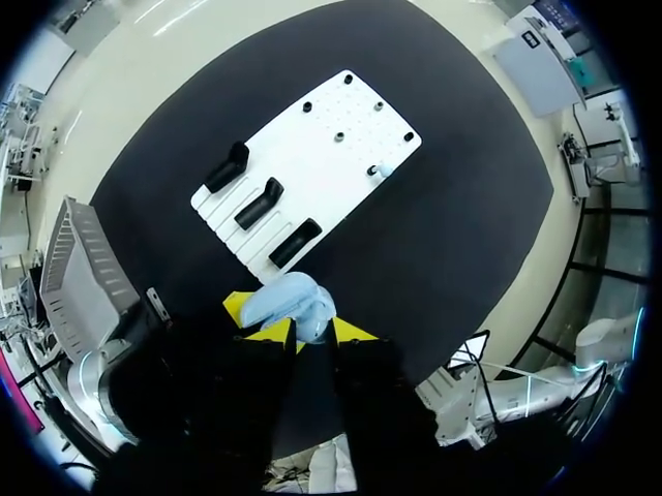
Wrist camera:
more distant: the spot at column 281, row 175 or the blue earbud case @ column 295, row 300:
spot at column 281, row 175
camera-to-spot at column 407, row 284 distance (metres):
0.29
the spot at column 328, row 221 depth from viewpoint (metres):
0.27
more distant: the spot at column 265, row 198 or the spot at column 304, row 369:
spot at column 304, row 369
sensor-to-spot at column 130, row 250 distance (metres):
0.25
